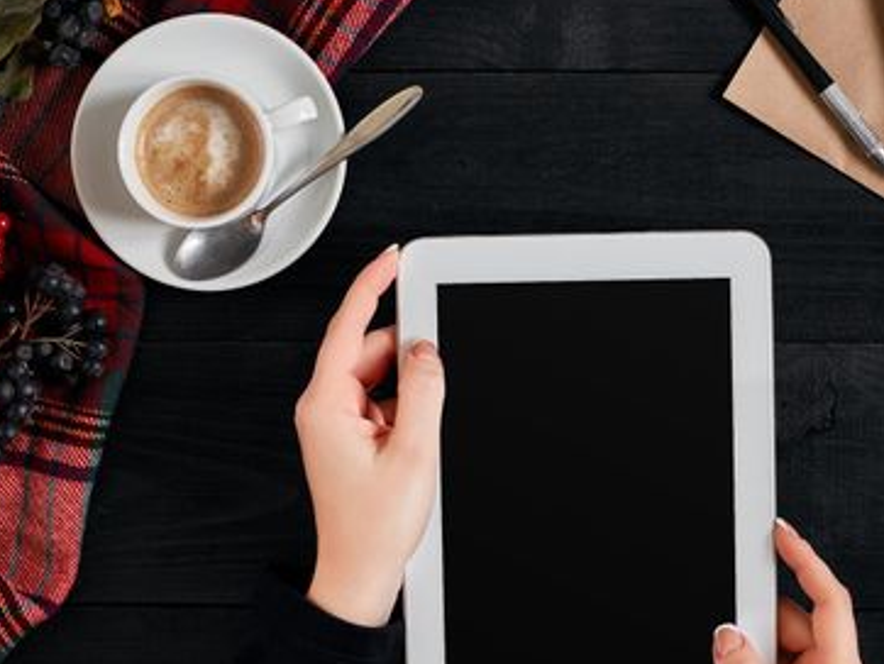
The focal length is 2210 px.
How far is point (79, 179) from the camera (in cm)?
106.3
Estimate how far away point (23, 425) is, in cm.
107.5
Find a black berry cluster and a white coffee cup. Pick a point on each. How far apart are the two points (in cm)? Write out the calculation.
Black berry cluster: pixel (25, 364), depth ~ 105.0 cm
White coffee cup: pixel (264, 130), depth ~ 105.4 cm
Offset across the image ~ 15.9 cm
Depth offset = 105.4 - 105.0 = 0.4 cm
Straight-line distance = sqrt(offset across the image**2 + depth offset**2) = sqrt(15.9**2 + 0.4**2) = 15.9 cm
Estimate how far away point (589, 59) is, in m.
1.108
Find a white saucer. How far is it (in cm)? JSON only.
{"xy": [250, 74], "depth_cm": 107.4}
